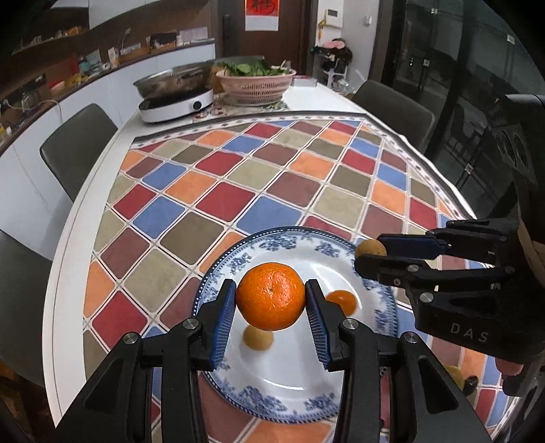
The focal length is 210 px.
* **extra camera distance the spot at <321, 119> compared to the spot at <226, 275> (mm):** 284
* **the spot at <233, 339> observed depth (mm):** 183
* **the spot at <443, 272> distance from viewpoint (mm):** 82
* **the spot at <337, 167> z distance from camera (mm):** 363
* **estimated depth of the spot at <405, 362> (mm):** 52
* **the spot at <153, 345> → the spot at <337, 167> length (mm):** 382
